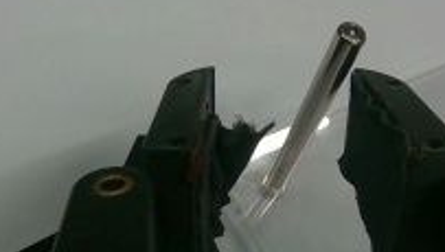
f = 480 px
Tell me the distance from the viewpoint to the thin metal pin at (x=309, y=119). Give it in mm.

107 millimeters

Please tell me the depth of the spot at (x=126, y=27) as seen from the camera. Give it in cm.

17.4 centimeters

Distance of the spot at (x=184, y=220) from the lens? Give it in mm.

79 millimeters

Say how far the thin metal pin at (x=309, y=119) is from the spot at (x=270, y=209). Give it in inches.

1.8 inches

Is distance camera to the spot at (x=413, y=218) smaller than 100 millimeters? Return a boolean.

true

